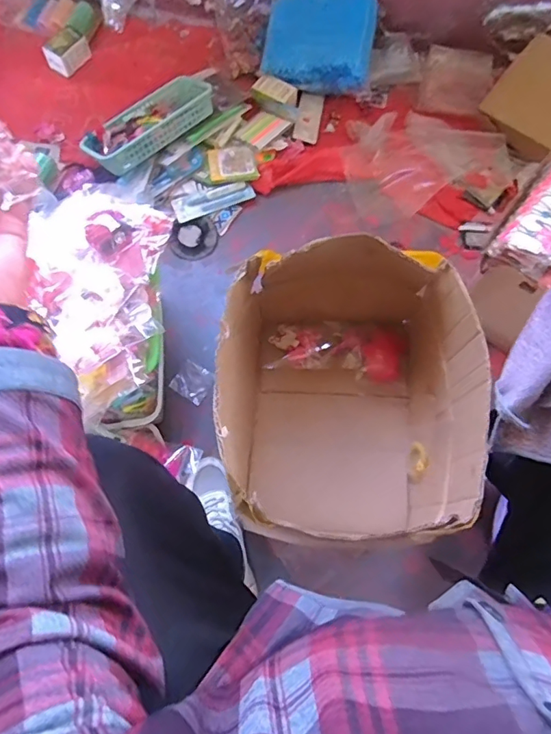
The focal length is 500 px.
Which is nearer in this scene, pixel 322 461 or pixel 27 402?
pixel 27 402

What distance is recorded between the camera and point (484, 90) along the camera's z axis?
108.6 cm

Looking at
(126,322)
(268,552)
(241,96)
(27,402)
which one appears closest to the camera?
(27,402)

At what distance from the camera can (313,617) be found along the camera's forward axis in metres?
0.45

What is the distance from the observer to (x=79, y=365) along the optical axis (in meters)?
0.58

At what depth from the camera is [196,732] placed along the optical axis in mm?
226

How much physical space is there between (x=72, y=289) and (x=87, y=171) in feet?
1.64

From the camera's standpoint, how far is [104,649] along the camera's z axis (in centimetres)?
27.4

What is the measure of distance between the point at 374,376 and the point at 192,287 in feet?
1.23

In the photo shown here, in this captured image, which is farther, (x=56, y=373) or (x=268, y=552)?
(x=268, y=552)

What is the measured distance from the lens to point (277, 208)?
1.03 m

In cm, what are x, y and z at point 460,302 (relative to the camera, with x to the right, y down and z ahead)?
(24.6, -8.5, 65.5)

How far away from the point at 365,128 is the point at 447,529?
83.2 centimetres

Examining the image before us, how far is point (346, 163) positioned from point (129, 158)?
0.42m

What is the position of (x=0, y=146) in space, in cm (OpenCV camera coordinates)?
(-19.6, -15.7, 35.8)

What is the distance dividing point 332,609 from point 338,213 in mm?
803

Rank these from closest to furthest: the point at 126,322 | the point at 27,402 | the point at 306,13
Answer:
the point at 27,402, the point at 126,322, the point at 306,13

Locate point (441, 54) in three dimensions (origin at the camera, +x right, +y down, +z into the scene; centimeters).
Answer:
(36.1, -67.7, 106.6)

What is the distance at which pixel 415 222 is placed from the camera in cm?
102.9

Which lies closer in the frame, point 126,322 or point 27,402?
point 27,402

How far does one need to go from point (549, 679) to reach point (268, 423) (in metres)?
0.62

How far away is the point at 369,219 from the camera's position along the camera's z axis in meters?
1.00

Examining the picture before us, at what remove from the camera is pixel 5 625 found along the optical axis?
258 mm
